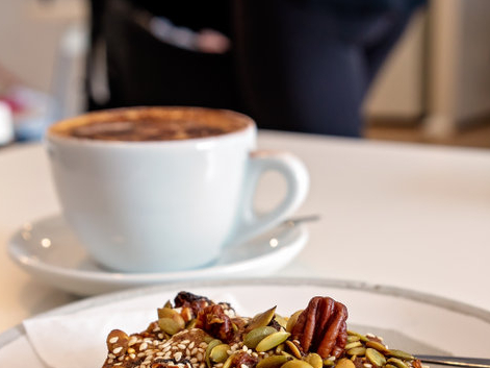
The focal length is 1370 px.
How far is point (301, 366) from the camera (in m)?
0.46
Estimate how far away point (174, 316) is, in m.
0.51
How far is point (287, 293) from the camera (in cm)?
58.6
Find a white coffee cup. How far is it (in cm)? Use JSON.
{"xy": [164, 185], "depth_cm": 64.3}
